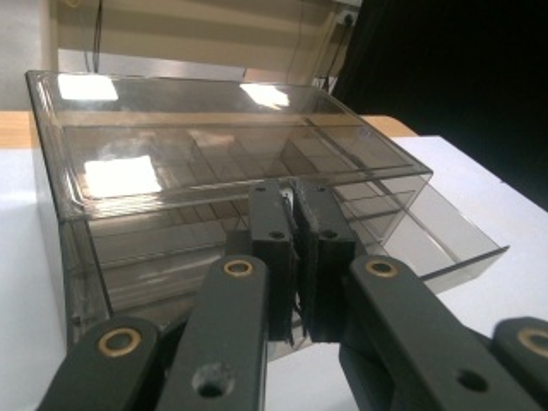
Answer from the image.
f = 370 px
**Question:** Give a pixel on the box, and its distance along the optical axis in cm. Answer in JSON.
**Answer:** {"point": [142, 172], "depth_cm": 16.5}

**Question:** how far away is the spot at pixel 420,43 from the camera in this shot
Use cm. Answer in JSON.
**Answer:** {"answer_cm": 119.0}

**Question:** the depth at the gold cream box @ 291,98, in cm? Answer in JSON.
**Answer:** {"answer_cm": null}

